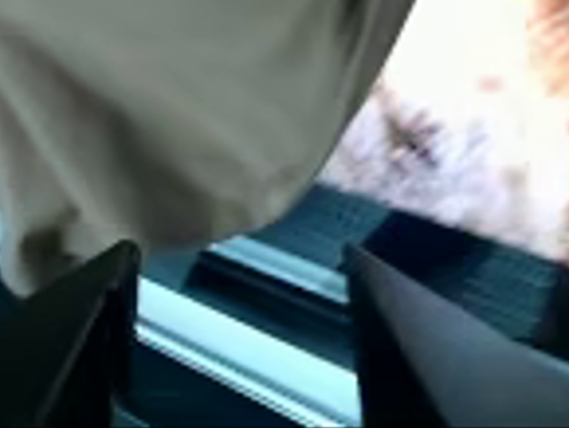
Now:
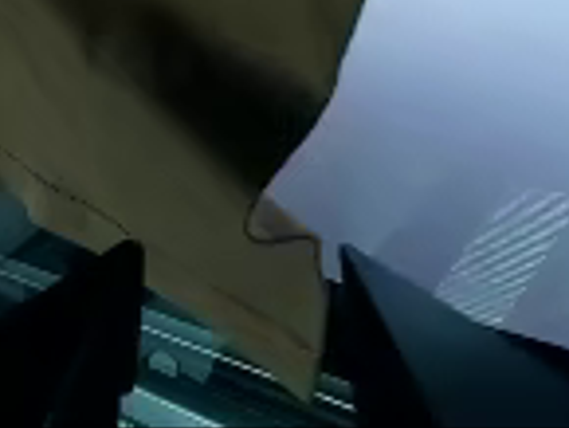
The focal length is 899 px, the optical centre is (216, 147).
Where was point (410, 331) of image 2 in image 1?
on the gripper
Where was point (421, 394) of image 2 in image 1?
on the gripper
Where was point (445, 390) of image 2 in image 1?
on the gripper
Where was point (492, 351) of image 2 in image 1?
on the gripper
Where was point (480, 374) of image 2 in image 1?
on the gripper
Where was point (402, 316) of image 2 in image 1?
on the gripper
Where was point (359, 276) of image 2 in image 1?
on the gripper
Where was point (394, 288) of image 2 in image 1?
on the gripper
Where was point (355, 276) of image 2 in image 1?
on the gripper
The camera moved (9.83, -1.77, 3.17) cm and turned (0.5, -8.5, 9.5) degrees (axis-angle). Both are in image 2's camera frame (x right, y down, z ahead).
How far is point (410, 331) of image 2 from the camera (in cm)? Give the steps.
Same point in image 1: it moves with the camera, so can't triangulate
Depth by eye ~ 12.3 cm
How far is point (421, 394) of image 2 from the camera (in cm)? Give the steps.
Same point in image 1: it moves with the camera, so can't triangulate
Depth by eye ~ 11.3 cm
